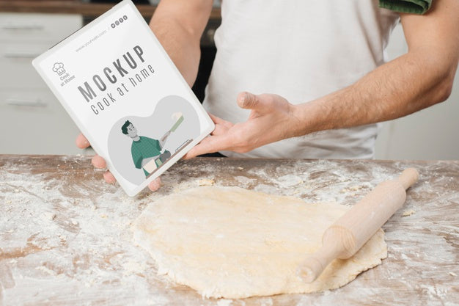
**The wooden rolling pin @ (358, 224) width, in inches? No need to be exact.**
Approximately 2 inches.

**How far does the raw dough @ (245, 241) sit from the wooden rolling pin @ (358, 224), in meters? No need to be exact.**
Approximately 0.17 meters.

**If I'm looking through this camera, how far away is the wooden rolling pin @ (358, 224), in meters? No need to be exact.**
Approximately 1.05 meters.

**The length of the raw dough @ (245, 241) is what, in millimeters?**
Approximately 370 millimeters.

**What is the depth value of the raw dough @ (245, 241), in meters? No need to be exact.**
Approximately 1.09 meters.

